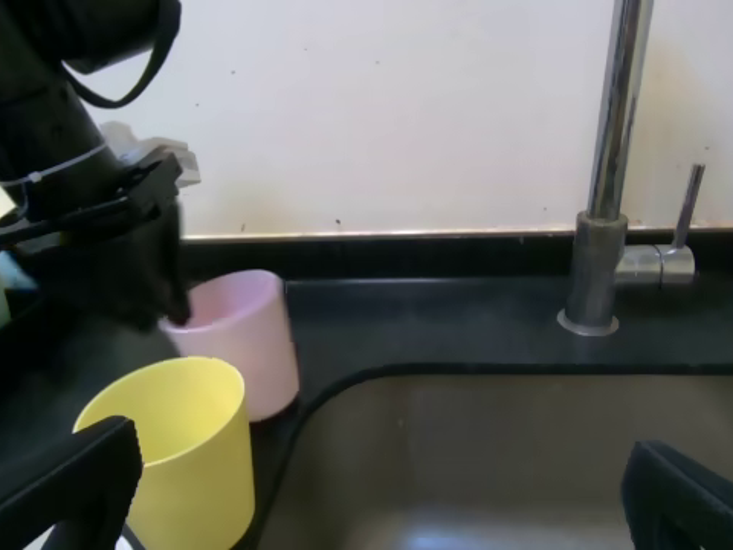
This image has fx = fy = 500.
### In this picture, how far from the camera is the tap @ (605, 199)?
About 0.392 meters.

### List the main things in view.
two cups, tap, sink, counter, robot gripper

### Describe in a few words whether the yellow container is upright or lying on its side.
upright

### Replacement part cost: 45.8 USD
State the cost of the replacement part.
45.8 USD

### Can you measure the tap @ (605, 199) to the pink cup @ (238, 336)?
It's about 0.297 meters.

### Tell me: the pink cup @ (238, 336) or pixel (365, 40), which is nearer the camera?
The closer one is the pink cup @ (238, 336).

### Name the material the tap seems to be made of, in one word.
metal

